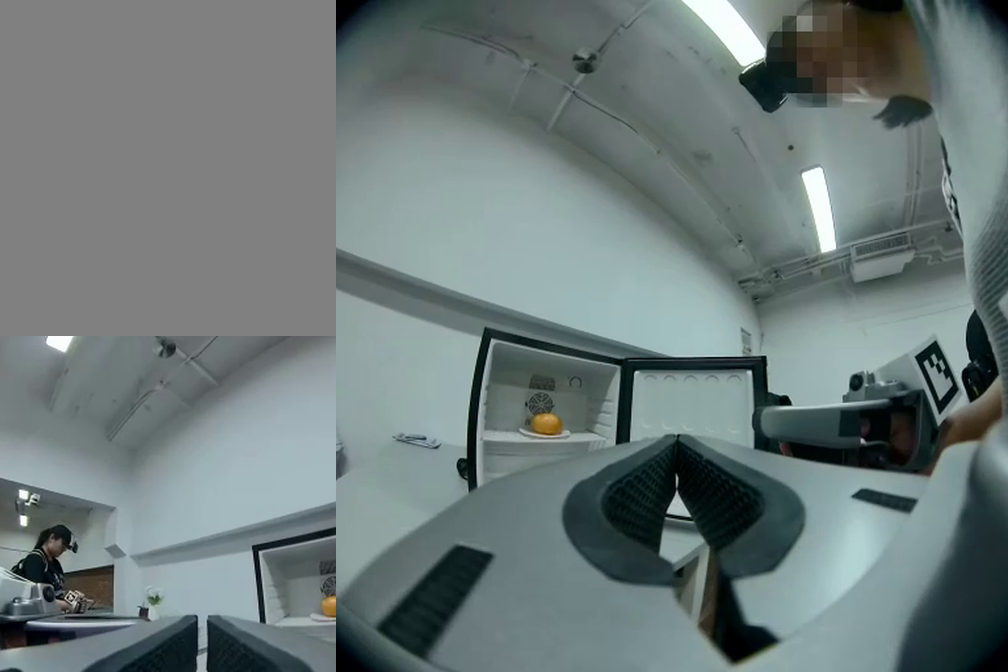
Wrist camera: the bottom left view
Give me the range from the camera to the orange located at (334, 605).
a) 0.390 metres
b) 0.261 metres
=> a)
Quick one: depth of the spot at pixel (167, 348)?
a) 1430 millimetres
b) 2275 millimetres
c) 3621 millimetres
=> a)
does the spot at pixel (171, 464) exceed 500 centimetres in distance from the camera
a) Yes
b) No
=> b)
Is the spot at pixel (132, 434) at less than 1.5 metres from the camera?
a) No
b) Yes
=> a)
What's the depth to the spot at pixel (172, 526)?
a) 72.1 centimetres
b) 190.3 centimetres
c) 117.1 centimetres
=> b)
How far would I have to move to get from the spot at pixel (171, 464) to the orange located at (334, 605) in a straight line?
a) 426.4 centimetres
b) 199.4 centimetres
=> b)
